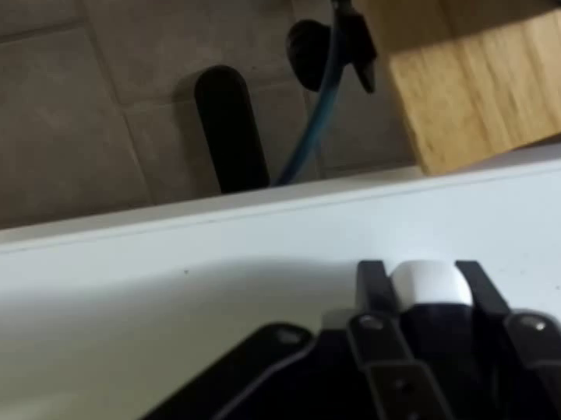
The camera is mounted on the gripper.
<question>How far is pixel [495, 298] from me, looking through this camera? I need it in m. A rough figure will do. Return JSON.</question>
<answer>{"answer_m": 0.14}</answer>
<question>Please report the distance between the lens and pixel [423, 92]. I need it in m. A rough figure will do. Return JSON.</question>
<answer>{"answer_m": 0.16}</answer>
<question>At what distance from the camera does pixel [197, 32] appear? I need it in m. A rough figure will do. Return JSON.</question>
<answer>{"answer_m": 0.90}</answer>
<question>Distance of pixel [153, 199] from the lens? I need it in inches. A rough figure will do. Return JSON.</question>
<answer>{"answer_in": 41}</answer>
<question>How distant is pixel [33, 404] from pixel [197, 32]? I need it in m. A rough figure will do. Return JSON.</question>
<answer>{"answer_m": 0.76}</answer>
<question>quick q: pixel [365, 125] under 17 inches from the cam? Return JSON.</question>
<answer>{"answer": false}</answer>
